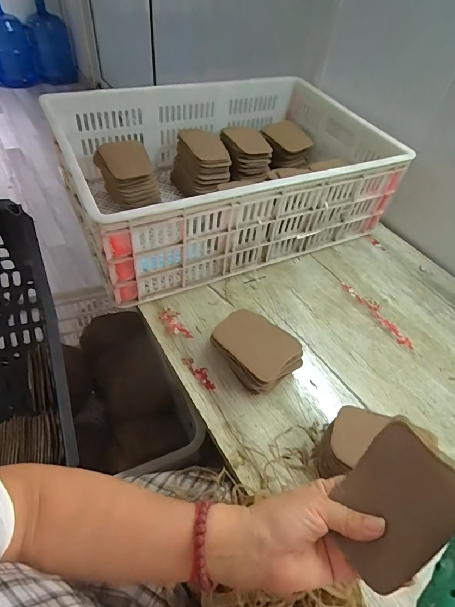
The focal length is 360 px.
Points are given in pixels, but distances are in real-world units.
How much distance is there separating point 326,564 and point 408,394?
1.098 ft

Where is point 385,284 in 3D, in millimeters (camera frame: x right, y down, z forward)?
(316, -38, 717)

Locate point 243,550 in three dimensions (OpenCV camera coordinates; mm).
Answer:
(12, 196, 285)

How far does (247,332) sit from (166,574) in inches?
11.95

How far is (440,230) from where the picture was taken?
866mm

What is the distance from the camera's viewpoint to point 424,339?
2.079 feet

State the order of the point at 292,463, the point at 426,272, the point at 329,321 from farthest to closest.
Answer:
the point at 426,272
the point at 329,321
the point at 292,463

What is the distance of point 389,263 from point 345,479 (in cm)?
55.9

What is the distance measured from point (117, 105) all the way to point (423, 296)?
73.9 centimetres

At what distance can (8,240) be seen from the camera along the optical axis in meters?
0.66

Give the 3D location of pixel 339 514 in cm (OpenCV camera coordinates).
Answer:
(9.3, 17.5, 29.6)

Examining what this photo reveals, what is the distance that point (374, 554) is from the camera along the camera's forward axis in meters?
0.29

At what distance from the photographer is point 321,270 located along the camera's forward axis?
2.368 feet

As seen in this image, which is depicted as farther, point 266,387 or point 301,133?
point 301,133

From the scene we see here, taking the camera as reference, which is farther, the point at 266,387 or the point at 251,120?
the point at 251,120

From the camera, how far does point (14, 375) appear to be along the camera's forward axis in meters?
0.76

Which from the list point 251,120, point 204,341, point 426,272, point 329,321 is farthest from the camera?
point 251,120

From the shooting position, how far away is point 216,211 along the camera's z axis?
546 millimetres

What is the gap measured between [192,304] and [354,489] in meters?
0.40

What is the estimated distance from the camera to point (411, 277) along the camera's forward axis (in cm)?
73.9

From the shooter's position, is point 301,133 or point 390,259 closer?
point 390,259

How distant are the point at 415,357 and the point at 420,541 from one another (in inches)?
15.34

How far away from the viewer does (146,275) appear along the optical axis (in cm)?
57.3
